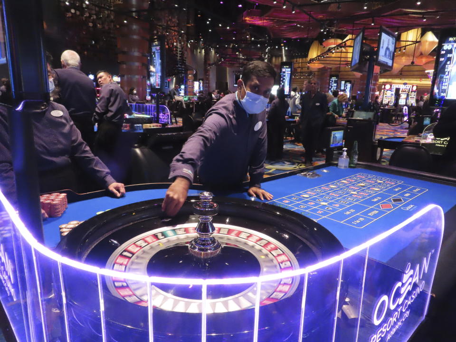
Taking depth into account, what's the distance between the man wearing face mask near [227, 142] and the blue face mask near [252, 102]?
21.6 centimetres
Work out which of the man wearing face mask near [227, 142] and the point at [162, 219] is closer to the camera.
The point at [162, 219]
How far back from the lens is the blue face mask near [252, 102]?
184.0 centimetres
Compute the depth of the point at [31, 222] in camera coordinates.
88.9 centimetres
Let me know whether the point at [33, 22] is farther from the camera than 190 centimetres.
No
